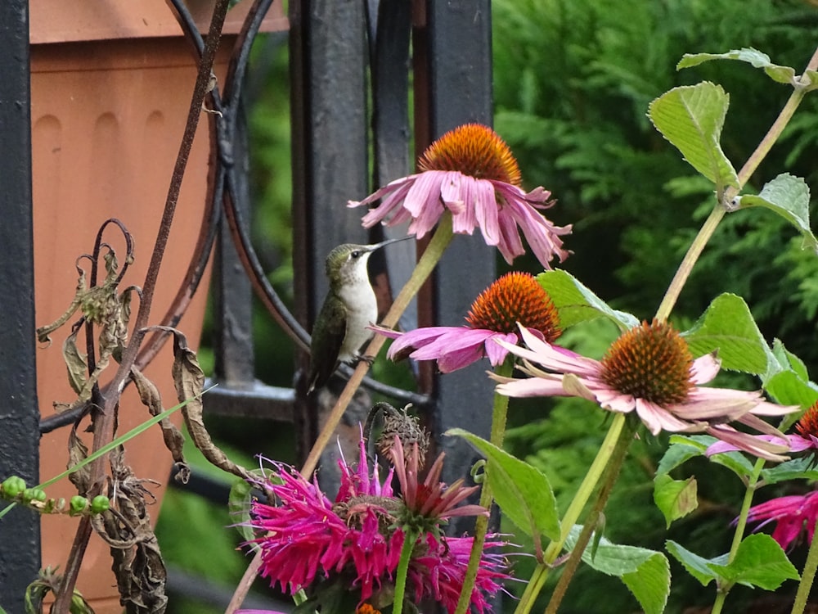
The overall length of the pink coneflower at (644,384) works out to 3.9 inches.
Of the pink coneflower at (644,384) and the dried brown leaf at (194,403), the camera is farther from the dried brown leaf.
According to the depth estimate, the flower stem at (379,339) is 24.7 inches from the camera.
